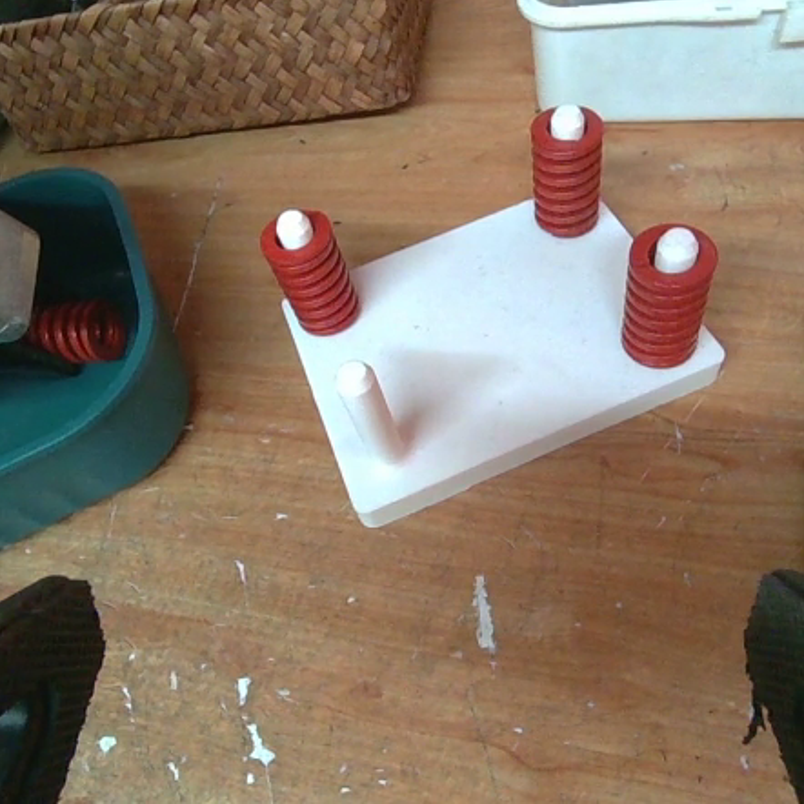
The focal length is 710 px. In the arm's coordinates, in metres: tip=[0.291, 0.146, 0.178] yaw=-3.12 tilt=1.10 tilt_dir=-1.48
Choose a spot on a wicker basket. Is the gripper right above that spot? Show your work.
Wicker basket: at (310, 48)
Going straight down, the gripper lands at: (500, 759)
Offset right in the picture ≈ -0.077 m
Offset up in the picture ≈ 0.326 m
Picture right, in the arm's axes = (cos(yaw), sin(yaw)) = (cos(-3.12), sin(-3.12)) = (-1.000, -0.022)
Picture up, in the arm's axes = (-sin(yaw), cos(yaw)) = (0.022, -1.000)
Move = offset right · picture right + offset up · picture up = -0.077 · (-1.000, -0.022) + 0.326 · (0.022, -1.000) = (0.084, -0.324) m
New position = tip + move = (0.291, 0.146) + (0.084, -0.324) = (0.375, -0.178) m
Length of the move = √(0.084² + (-0.324)²) = 0.335 m
Lined up (within 0.02 m)? 0.335 ≥ 0.02, so no
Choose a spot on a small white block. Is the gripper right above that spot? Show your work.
Small white block: at (488, 326)
Going straight down, the gripper lands at: (500, 759)
Offset right in the picture ≈ 0.006 m
Offset up in the picture ≈ 0.164 m
Picture right, in the arm's axes = (cos(yaw), sin(yaw)) = (cos(-3.12), sin(-3.12)) = (-1.000, -0.022)
Picture up, in the arm's axes = (-sin(yaw), cos(yaw)) = (0.022, -1.000)
Move = offset right · picture right + offset up · picture up = 0.006 · (-1.000, -0.022) + 0.164 · (0.022, -1.000) = (-0.002, -0.164) m
New position = tip + move = (0.291, 0.146) + (-0.002, -0.164) = (0.289, -0.018) m
Length of the move = √((-0.002)² + (-0.164)²) = 0.164 m
Lined up (within 0.02 m)? 0.164 ≥ 0.02, so no
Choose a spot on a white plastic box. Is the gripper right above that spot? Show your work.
White plastic box: at (695, 22)
Going straight down, the gripper lands at: (500, 759)
Offset right in the picture ≈ 0.112 m
Offset up in the picture ≈ 0.289 m
Picture right, in the arm's axes = (cos(yaw), sin(yaw)) = (cos(-3.12), sin(-3.12)) = (-1.000, -0.022)
Picture up, in the arm's axes = (-sin(yaw), cos(yaw)) = (0.022, -1.000)
Move = offset right · picture right + offset up · picture up = 0.112 · (-1.000, -0.022) + 0.289 · (0.022, -1.000) = (-0.106, -0.291) m
New position = tip + move = (0.291, 0.146) + (-0.106, -0.291) = (0.185, -0.145) m
Length of the move = √((-0.106)² + (-0.291)²) = 0.310 m
Lined up (within 0.02 m)? 0.310 ≥ 0.02, so no
